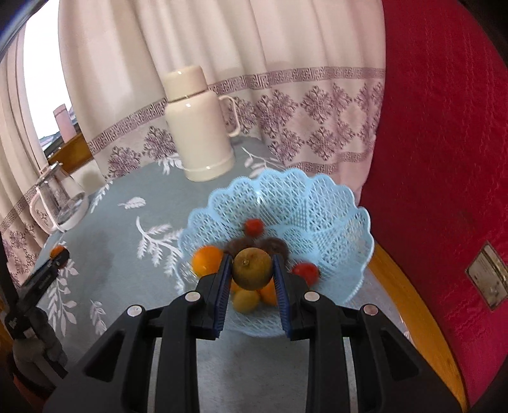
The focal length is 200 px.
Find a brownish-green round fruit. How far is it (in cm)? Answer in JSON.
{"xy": [252, 268], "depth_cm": 10.9}
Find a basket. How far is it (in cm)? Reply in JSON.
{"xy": [317, 203], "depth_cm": 25.1}
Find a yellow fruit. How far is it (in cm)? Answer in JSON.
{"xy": [246, 300], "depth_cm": 16.6}
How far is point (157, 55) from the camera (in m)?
0.397
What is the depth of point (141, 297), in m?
0.220
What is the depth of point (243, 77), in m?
0.529
